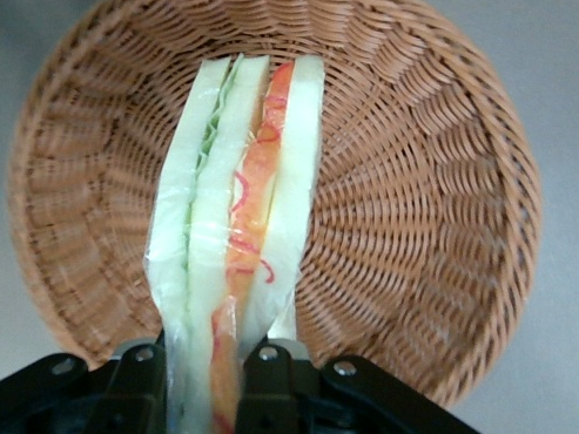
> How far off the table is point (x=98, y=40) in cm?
approximately 5.2 cm
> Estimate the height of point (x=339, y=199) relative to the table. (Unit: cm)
approximately 1.7 cm
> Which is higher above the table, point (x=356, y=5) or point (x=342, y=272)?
point (x=356, y=5)
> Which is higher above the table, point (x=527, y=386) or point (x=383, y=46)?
point (x=383, y=46)
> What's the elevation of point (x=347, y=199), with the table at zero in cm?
approximately 1.7 cm
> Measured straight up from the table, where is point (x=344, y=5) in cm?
approximately 4.6 cm
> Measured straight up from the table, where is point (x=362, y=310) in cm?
approximately 1.6 cm
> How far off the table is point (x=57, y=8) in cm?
approximately 0.0 cm
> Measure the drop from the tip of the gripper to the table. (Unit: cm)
approximately 14.3 cm
